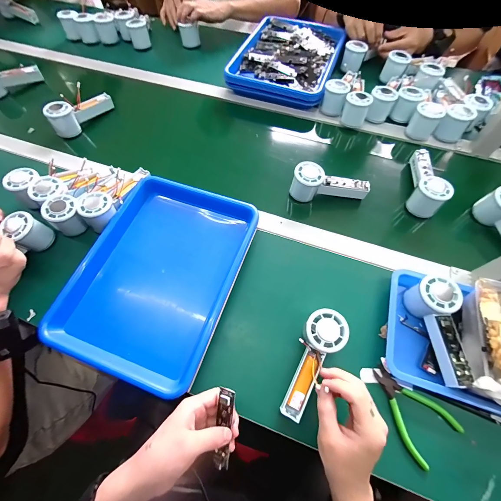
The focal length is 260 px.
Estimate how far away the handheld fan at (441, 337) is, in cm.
37.7
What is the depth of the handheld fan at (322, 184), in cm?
50.8
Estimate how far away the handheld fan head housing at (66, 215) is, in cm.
47.7
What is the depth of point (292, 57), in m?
0.69
